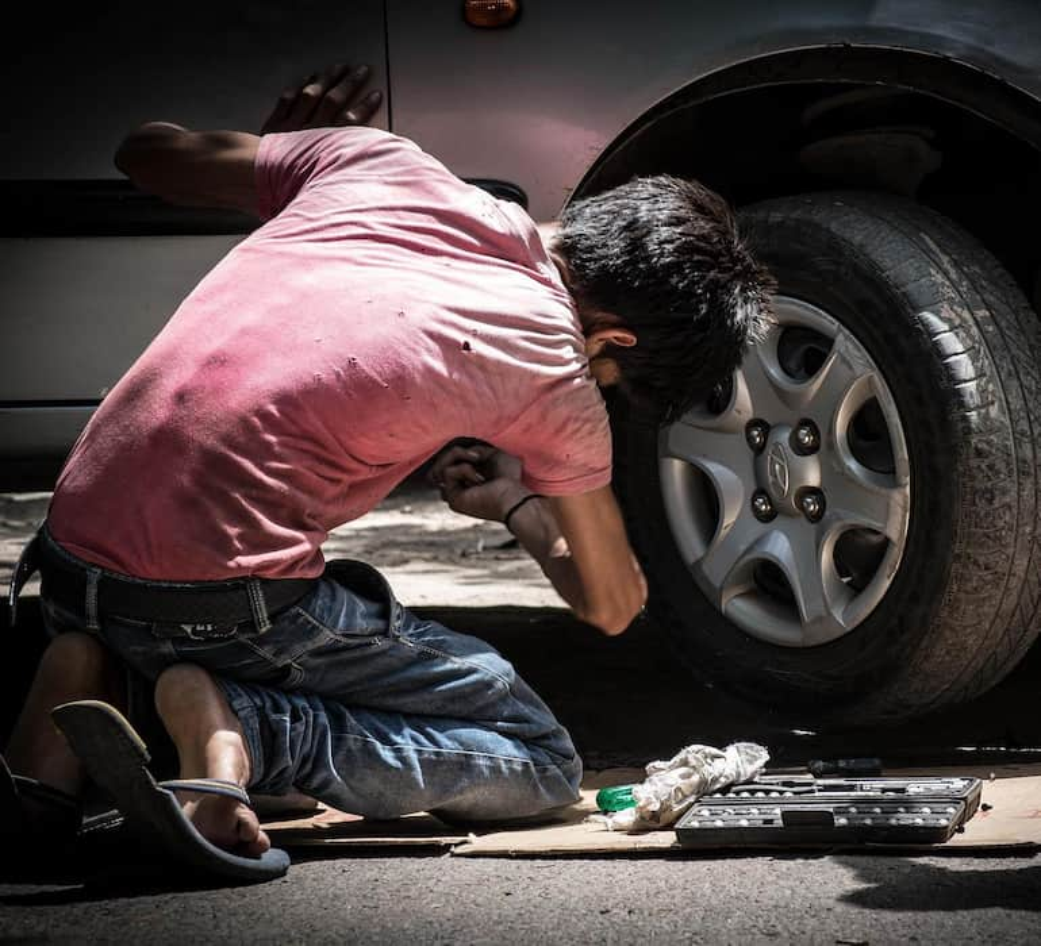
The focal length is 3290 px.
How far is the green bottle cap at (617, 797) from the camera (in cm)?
501.2
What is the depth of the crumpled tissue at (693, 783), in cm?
493.0
